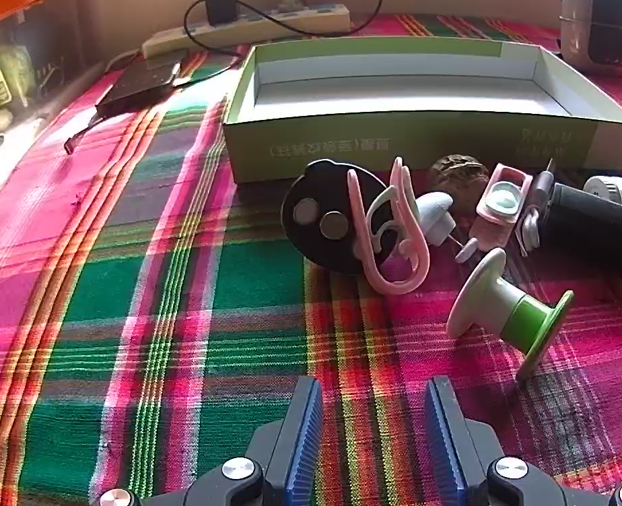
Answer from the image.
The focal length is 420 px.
how far away is the spot at pixel (x=352, y=292) from the camera in this shot
Round it.
=> 16 cm.
What's the depth to the spot at pixel (x=99, y=288)? Round it.
=> It's roughly 18 cm from the lens.
Any idea how far the spot at pixel (x=433, y=45) is from the spot at pixel (x=515, y=69)? Round it.
=> ~8 cm
61 cm: is the spot at pixel (x=433, y=45) farther than that from the camera?
=> no
Is it the spot at pixel (x=39, y=336) or the spot at pixel (x=119, y=158) that's closer to the camera?
=> The spot at pixel (x=39, y=336), it seems.
